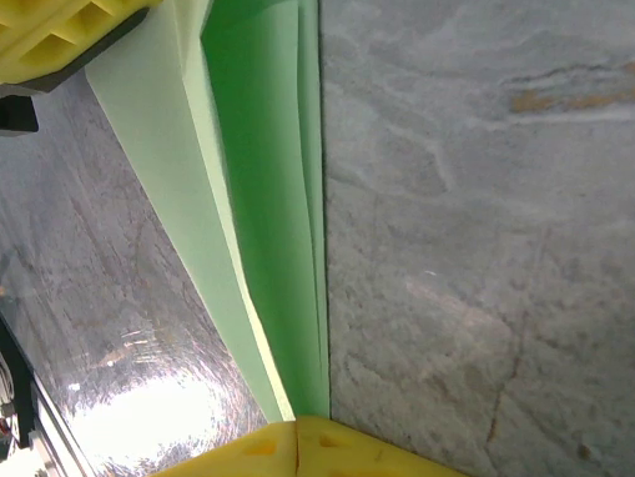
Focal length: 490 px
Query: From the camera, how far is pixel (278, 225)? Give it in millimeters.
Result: 93 millimetres
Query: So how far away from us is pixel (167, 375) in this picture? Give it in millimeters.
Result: 143 millimetres
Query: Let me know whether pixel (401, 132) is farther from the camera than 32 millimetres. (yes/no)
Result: yes
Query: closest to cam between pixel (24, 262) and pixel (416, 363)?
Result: pixel (416, 363)
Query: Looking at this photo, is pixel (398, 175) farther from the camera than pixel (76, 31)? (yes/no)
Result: no
